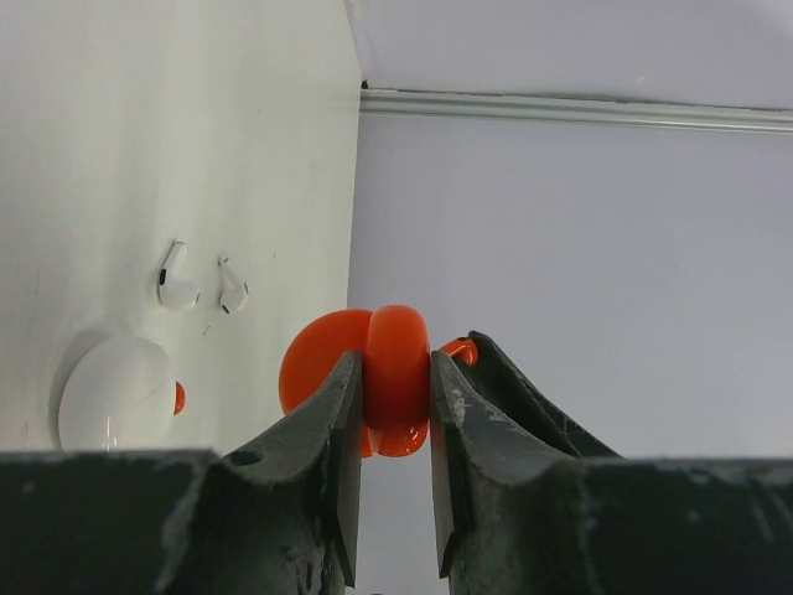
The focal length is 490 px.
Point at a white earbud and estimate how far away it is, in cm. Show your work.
Pixel: (180, 294)
Endpoints: (168, 256), (183, 308)
Apparent size = sqrt((183 - 168)^2 + (308 - 256)^2) = 54 px
Actual size: about 2.5 cm
Depth = focal length * actual size / apparent size = 490 * 2.5 / 54 = 22.7 cm
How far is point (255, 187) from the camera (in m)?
0.33
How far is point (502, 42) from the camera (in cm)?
66.6
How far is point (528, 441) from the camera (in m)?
0.08
